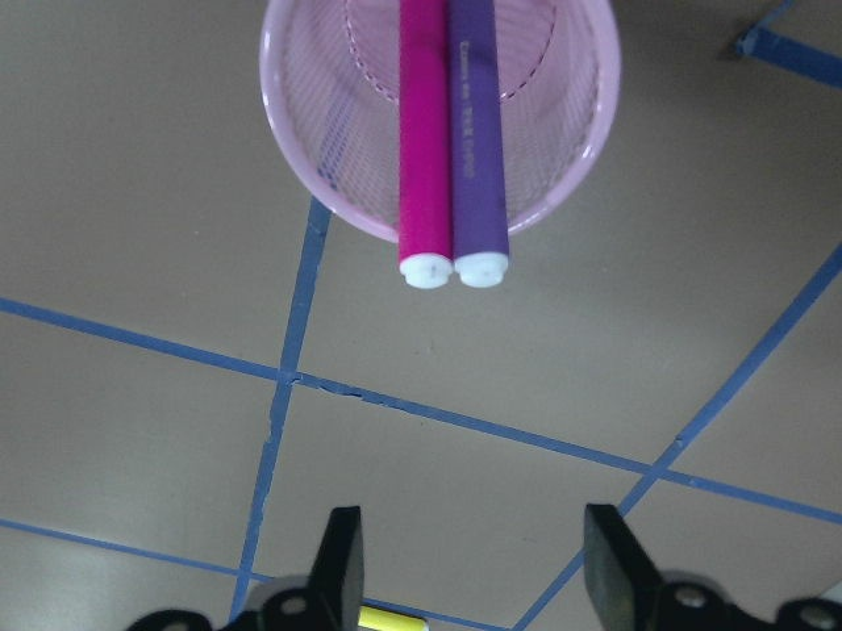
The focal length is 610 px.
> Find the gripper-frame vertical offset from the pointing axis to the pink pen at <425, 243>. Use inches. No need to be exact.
That's 3 inches up, gripper frame.
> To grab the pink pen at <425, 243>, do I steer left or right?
Left, as far as I can tell.
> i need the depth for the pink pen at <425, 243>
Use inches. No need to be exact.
The depth is 6 inches.
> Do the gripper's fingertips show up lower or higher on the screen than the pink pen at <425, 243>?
The gripper's fingertips are lower in the photo.
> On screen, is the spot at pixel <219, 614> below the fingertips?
Yes.
